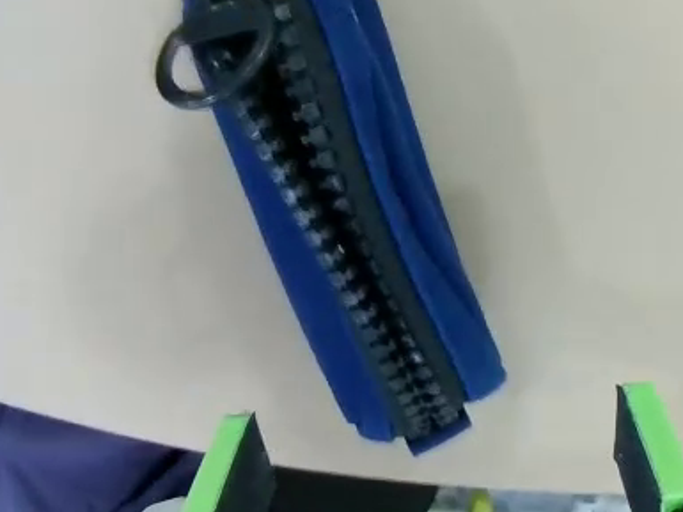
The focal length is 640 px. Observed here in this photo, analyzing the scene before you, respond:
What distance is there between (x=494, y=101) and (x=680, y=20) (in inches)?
4.08

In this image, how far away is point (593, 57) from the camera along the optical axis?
0.902 feet

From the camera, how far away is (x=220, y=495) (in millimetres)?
113

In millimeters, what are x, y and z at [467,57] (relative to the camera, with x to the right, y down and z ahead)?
(56, -90, 277)

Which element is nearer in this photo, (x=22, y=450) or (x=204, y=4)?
(x=204, y=4)

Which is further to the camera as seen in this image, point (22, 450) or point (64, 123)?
point (22, 450)

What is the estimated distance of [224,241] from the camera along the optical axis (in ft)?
1.022

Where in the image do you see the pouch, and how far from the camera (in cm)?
(332, 179), 20.1 cm

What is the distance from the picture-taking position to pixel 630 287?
32.0cm

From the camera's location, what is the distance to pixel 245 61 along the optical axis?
7.43 inches

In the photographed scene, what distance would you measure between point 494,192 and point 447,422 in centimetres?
11.5

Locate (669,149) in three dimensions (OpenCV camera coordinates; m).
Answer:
(0.164, -0.054, 0.291)

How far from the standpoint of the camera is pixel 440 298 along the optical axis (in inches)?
8.95

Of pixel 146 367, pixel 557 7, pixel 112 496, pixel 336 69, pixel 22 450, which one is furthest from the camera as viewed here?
pixel 112 496

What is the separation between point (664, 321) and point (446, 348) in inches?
6.81

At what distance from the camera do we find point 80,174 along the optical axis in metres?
0.300

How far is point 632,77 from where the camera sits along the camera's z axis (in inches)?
10.93

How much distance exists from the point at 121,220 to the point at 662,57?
278 millimetres
